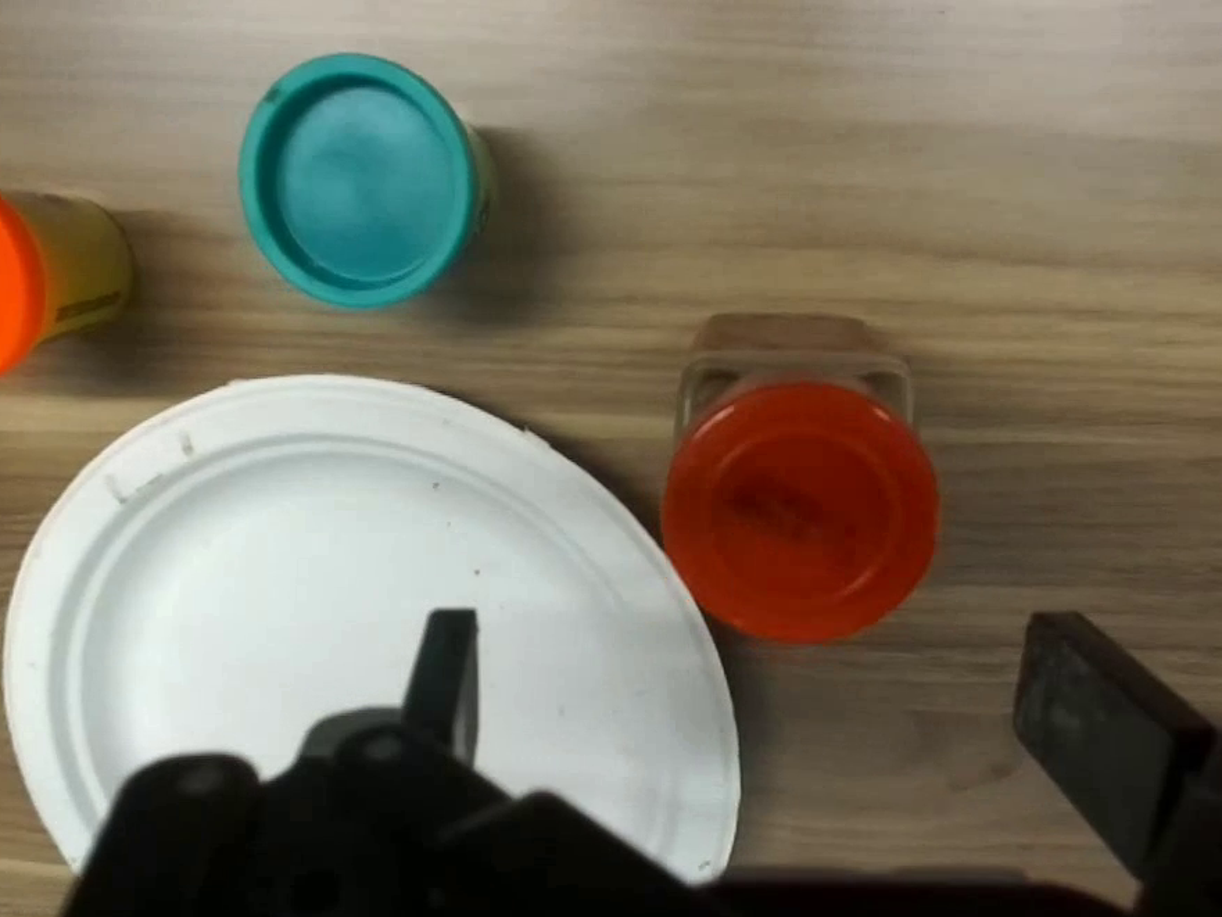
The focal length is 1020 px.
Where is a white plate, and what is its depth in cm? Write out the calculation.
Pixel: (325, 504)
Endpoints: (9, 618), (707, 632)
Apparent size = √((707 − 9)² + (632 − 618)²) = 698 px
True size ≈ 19.9 cm
Distance = focal length × true size ÷ apparent size = 1020 × 19.9 ÷ 698 = 29.1 cm
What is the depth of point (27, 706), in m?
0.30
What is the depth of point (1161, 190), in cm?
23.4
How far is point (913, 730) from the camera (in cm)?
28.3
